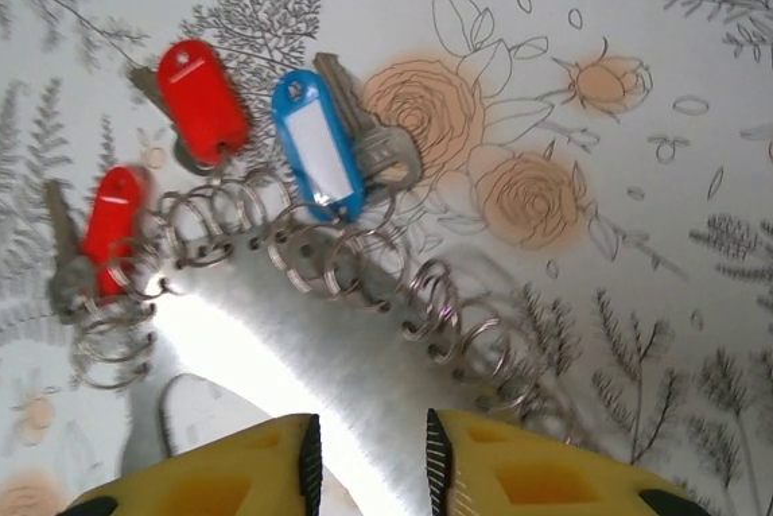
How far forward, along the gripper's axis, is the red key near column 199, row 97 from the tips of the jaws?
About 11 centimetres
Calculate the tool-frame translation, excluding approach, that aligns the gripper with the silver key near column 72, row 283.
Left by 10 centimetres and down by 2 centimetres
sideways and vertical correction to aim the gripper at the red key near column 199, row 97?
Left by 6 centimetres and up by 4 centimetres
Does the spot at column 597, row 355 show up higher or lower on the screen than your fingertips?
Higher
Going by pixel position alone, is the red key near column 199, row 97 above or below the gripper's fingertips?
Above
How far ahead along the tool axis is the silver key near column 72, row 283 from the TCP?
About 9 centimetres
